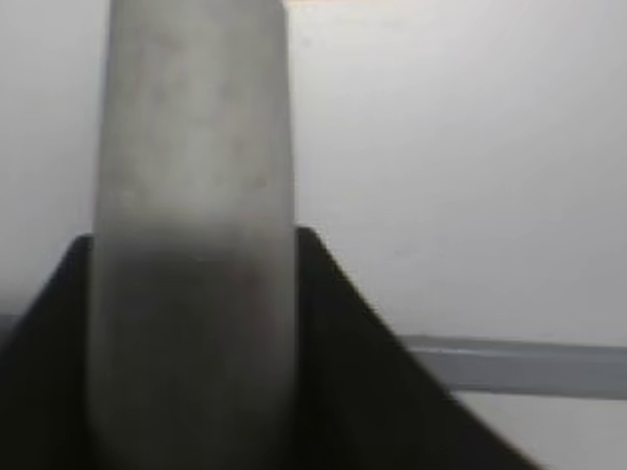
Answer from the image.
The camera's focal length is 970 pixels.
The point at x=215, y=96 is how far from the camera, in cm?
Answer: 8.8 cm
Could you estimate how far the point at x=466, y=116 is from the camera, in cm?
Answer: 15.7 cm
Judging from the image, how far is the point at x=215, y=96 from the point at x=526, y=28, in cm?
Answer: 8.3 cm
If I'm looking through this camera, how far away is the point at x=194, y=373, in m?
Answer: 0.084 m
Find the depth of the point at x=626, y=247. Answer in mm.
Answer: 160 mm
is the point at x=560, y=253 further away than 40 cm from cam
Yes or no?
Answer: no
